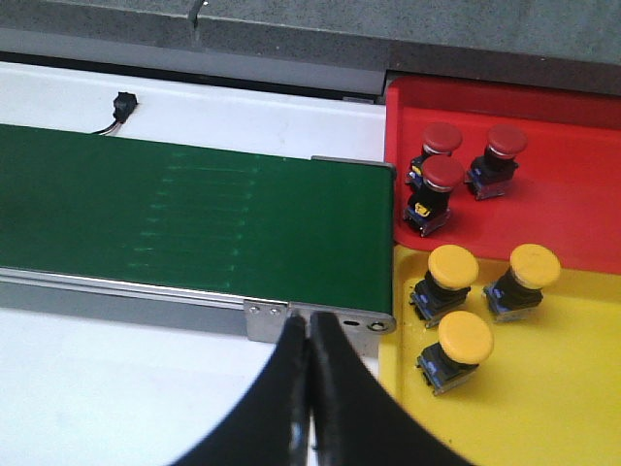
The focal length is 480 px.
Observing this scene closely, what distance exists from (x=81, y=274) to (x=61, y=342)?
82 millimetres

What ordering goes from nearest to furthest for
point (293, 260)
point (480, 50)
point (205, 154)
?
point (293, 260)
point (205, 154)
point (480, 50)

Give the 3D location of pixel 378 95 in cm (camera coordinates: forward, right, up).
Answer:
(60.4, 9.0, 15.9)

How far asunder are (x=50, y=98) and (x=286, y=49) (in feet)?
0.968

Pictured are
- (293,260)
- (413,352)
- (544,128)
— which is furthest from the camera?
(544,128)

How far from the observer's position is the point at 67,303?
0.424 metres

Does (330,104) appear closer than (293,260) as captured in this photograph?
No

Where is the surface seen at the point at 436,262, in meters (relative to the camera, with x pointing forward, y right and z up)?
(0.369, 0.099, -0.031)

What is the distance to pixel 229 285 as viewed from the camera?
360 mm

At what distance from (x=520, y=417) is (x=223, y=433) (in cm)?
37.2

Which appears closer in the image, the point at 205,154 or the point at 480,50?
the point at 205,154

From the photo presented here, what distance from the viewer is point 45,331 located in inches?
16.02

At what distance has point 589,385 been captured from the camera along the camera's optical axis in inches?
15.32

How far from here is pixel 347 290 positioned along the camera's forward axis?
1.182 feet

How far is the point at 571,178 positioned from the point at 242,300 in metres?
0.395

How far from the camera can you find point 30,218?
39.0cm

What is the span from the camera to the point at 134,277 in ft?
1.183

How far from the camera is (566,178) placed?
0.530m

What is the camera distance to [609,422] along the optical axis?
1.218 feet

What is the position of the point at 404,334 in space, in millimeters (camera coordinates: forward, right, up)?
(414, 84, -97)

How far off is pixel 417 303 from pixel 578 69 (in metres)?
0.322

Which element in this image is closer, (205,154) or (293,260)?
(293,260)

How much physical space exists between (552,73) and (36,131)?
0.531m
